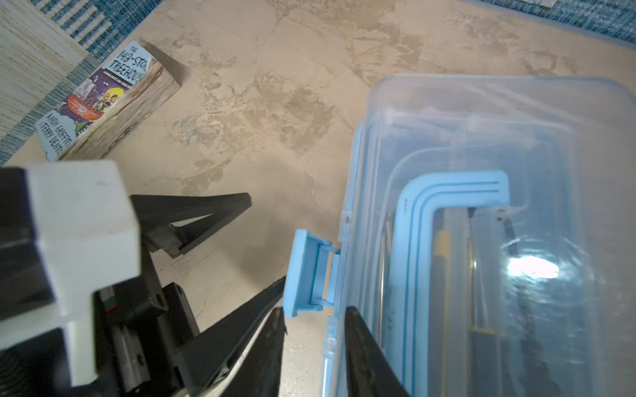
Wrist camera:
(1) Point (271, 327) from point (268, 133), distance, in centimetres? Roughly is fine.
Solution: Point (271, 327) and point (268, 133) sit about 25 cm from each other.
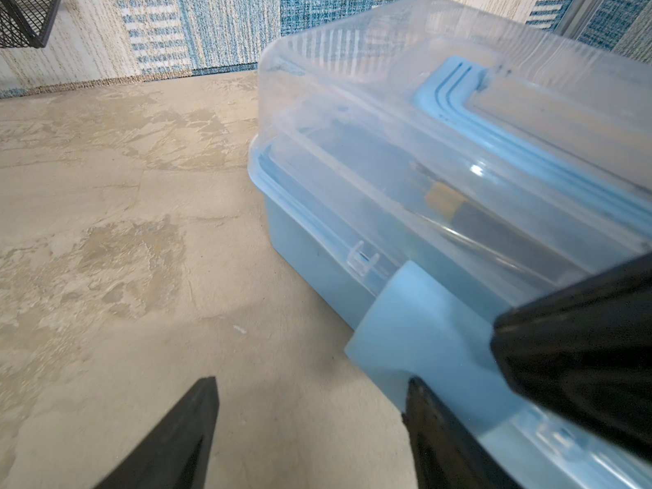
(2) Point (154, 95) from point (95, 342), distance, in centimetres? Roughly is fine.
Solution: Point (154, 95) and point (95, 342) sit about 28 cm from each other.
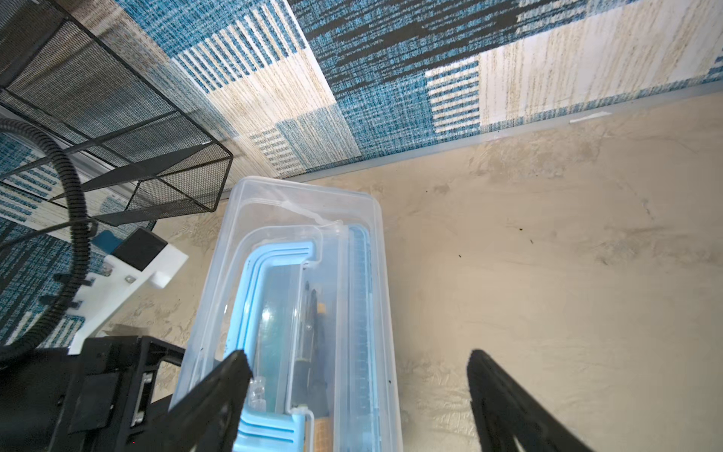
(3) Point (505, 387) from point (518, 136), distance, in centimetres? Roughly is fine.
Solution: Point (505, 387) and point (518, 136) sit about 39 cm from each other.
